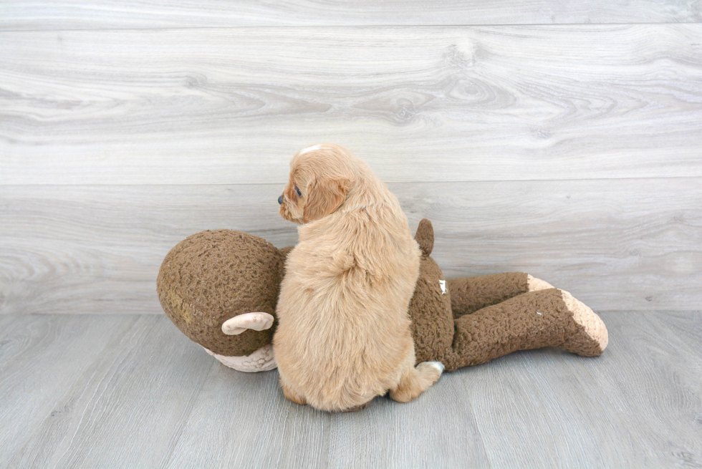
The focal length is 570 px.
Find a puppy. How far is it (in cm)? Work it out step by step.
Position in the image: (346, 288)
Edges: (331, 144), (357, 408)
Span in the image = sqrt((357 - 331)**2 + (408 - 144)**2) = 265 px
Real span ~ 24.1 cm
Distance from the camera = focal length * real span / span in the image = 570 * 24.1 / 265 = 51.8 cm
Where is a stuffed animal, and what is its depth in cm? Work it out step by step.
Position in the image: (440, 308)
Edges: (157, 287), (604, 326)
Span in the image = sqrt((604 - 157)**2 + (326 - 287)**2) = 449 px
Real span ~ 46.4 cm
Distance from the camera = focal length * real span / span in the image = 570 * 46.4 / 449 = 58.9 cm
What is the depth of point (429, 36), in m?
0.638
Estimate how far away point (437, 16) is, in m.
0.634
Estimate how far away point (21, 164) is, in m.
0.690
